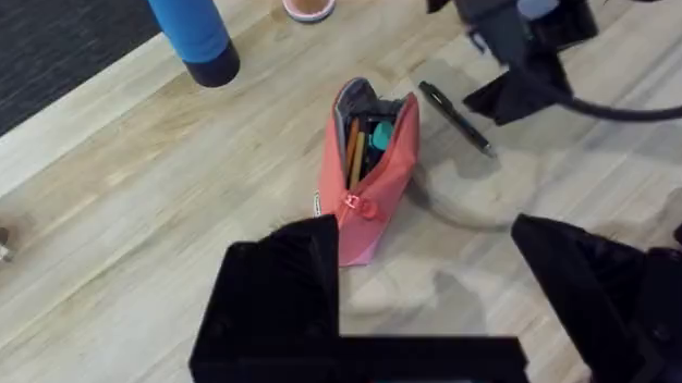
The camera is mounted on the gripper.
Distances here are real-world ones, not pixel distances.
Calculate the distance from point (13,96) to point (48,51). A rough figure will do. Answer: 24 centimeters
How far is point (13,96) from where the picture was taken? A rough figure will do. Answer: 159 centimeters
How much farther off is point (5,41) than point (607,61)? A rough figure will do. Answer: 111 centimeters
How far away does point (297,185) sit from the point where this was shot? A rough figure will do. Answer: 53 centimeters
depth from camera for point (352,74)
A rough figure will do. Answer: 58 centimeters
